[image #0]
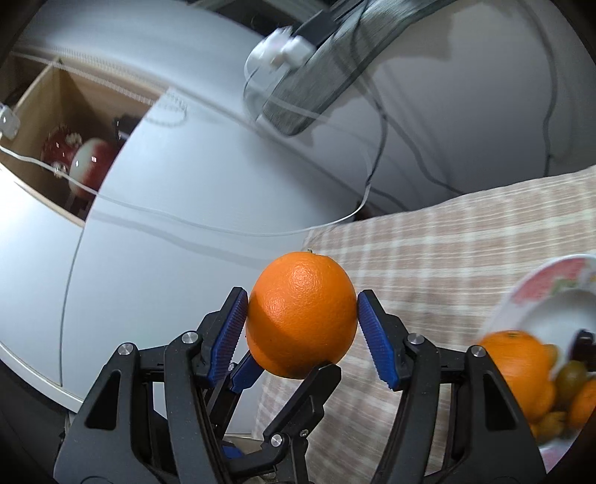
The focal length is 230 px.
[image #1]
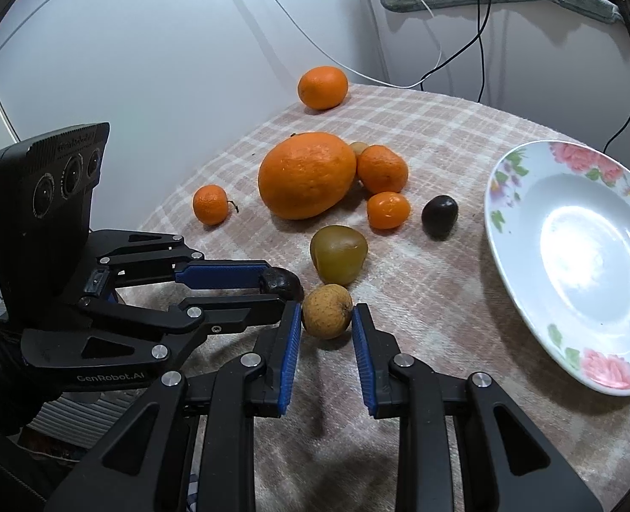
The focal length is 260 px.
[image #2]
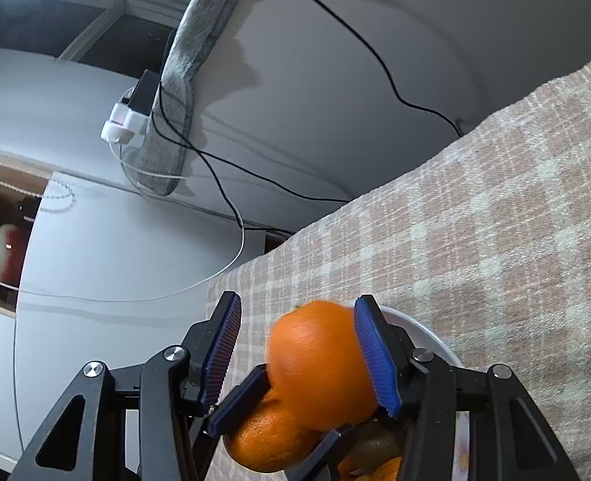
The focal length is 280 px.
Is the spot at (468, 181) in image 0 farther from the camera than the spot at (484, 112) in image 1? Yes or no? yes
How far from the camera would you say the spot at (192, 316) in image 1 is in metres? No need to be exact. 0.11m
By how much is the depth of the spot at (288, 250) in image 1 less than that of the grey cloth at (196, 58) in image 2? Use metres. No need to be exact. 0.05m
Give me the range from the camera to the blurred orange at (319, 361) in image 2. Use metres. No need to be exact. 0.13m
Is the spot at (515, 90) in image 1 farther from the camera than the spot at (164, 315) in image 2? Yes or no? no
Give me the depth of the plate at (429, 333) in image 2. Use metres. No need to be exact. 0.12m
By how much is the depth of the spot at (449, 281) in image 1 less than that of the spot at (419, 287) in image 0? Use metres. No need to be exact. 0.09m
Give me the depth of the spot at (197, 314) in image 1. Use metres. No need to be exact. 0.11m
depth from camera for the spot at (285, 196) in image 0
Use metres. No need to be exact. 0.49m
